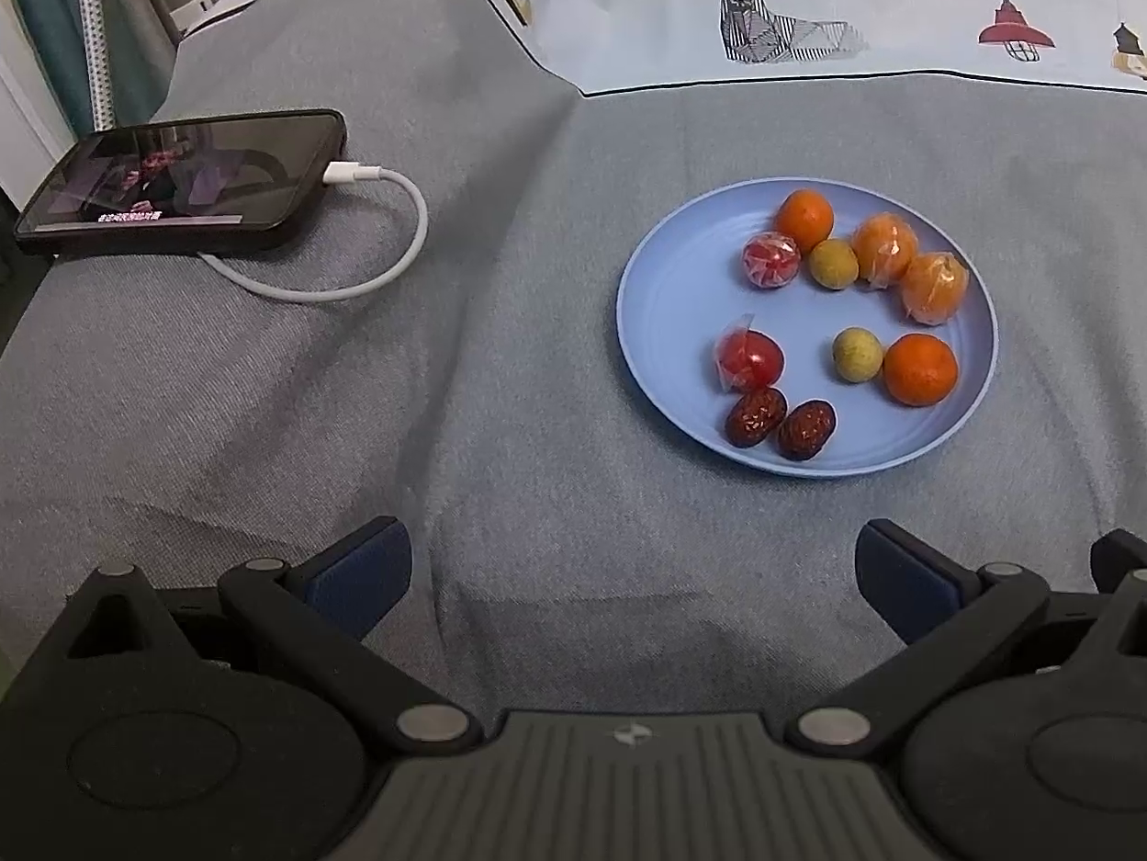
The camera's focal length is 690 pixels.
If the wrist camera were aimed at the small yellow-green fruit located at 857,355, which way should it pan to aim at the phone, left or right?
left
If objects were handed over in order from the top of the image to the bottom, which of the orange located at 921,368 or the phone would be handed over last?
the orange
Suppose a robot labels objects in order along a horizontal pass, and the phone gets an earlier label than the orange located at 921,368. Did it start at the right or left?
left
If the true camera distance of the small yellow-green fruit located at 857,355 were mistakenly recorded as the distance of the phone, would the recorded value for the phone be too high or too low?
too high
Is the sign of range_to(the wrapped red fruit located at 749,359) minus range_to(the phone) negative or positive?
positive
Poking the orange located at 921,368 so it moves toward the image's vertical centre line: left or right side?
right
